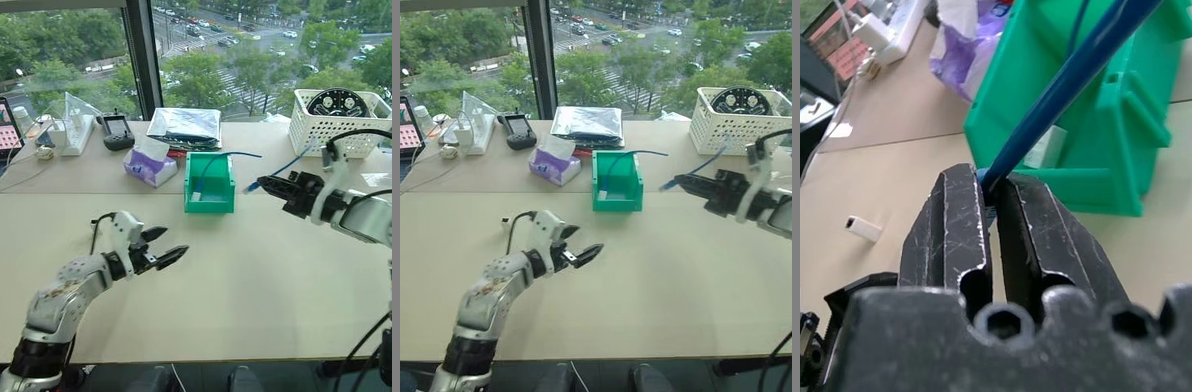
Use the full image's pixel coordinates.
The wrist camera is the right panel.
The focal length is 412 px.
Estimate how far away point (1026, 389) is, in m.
0.042
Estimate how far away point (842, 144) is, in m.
0.674
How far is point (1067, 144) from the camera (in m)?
0.314
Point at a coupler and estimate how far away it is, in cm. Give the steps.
Pixel: (862, 227)
Edges: (847, 220), (879, 235)
Size in the image = sqrt((879 - 847)**2 + (235 - 220)**2) = 35 px
Physical size ~ 3.8 cm
Depth = focal length * physical size / size in the image = 412 * 3.8 / 35 = 44.7 cm
